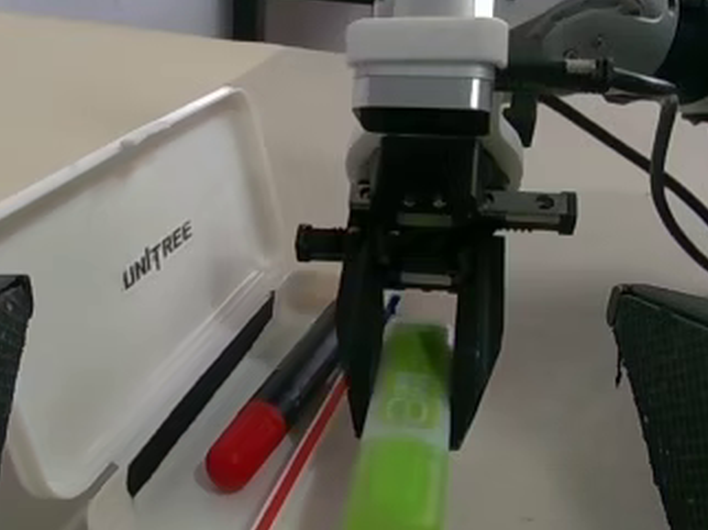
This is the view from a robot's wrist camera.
Operator: How far into the scene is the surface at [460, 249], counting from the camera (cm)? Roughly is fine. Number only.
Robot: 30
Operator: Check whether the distance from the camera to the surface at [148, 381] exceeds 10 cm. Return a boolean.
Robot: true
Operator: Quick one: depth of the surface at [520, 97] (cm)? Roughly is fine. Number only.
Robot: 32
Operator: depth of the surface at [89, 456]
In cm, please. Roughly is fine. Number only.
Robot: 26
Operator: Tell me which of the surface at [517, 172] and the surface at [267, 240] sits nearer to the lens.
Robot: surface at [517, 172]
Operator: Report the depth value at the surface at [3, 269]. In cm, please. Roughly is fine. Number only.
Robot: 23
